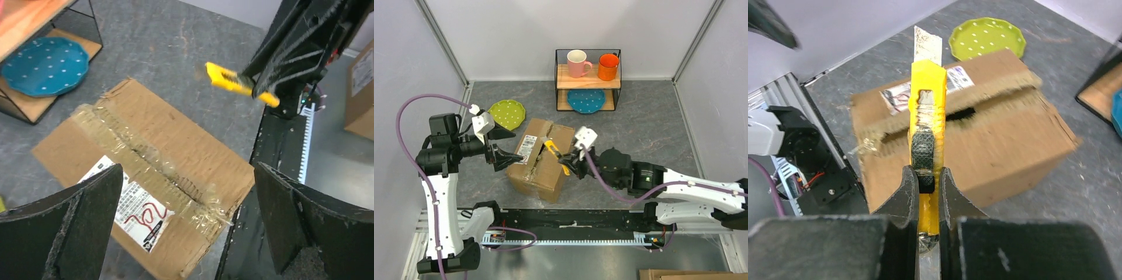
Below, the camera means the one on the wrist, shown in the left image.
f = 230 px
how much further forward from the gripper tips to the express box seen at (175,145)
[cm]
12.4 centimeters ahead.
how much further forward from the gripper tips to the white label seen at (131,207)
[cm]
3.4 centimeters ahead.
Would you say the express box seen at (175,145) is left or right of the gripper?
From what I can see, left.
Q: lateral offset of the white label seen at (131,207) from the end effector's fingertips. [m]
For the white label seen at (131,207): 0.070 meters left.
